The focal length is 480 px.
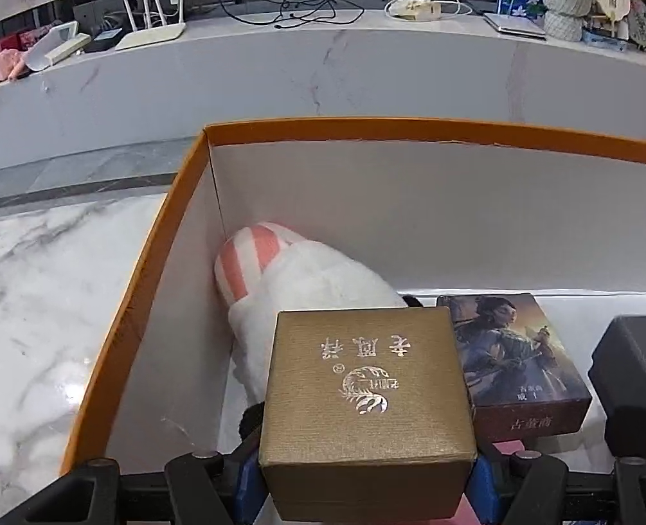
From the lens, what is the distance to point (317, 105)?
1.28 metres

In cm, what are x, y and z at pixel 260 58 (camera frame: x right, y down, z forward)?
(-17.3, -54.6, 119.7)

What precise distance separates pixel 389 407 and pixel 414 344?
2.2 centimetres

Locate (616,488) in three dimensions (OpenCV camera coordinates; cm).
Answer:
(5.7, 4.3, 7.4)

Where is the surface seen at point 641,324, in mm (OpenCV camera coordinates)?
(112, 19, 142)

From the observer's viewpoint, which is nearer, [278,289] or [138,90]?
[278,289]

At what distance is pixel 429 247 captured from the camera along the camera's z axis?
258 millimetres

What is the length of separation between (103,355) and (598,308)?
276mm

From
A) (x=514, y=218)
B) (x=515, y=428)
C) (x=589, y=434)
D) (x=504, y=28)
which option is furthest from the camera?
(x=504, y=28)

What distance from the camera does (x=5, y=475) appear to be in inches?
8.06

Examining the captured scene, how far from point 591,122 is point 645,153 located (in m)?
1.28

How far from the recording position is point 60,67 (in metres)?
1.18

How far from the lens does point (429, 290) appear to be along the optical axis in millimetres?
279

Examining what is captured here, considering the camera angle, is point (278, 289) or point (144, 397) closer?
point (144, 397)

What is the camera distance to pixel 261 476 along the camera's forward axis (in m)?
0.11

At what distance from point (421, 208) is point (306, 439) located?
0.520 ft

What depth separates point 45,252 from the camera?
34.7 cm

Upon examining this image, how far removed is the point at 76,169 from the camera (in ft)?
4.26

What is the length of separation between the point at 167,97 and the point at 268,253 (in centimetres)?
122.8

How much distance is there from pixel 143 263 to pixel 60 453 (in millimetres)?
147

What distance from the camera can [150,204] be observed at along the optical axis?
0.38m

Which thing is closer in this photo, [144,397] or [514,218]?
[144,397]

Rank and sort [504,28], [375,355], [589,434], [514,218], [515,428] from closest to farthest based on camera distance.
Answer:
[375,355] → [515,428] → [589,434] → [514,218] → [504,28]
